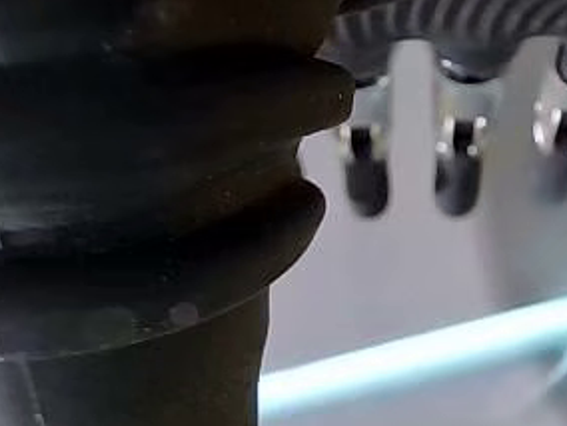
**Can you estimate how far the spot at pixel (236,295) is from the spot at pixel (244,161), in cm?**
1.4 centimeters

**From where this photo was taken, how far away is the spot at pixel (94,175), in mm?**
54 millimeters

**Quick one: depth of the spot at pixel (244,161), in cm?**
6.3 centimeters

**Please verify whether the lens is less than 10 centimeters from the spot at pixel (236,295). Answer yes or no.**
yes

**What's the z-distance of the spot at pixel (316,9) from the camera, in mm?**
63 millimeters

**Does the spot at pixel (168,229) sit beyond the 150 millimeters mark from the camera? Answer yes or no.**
no

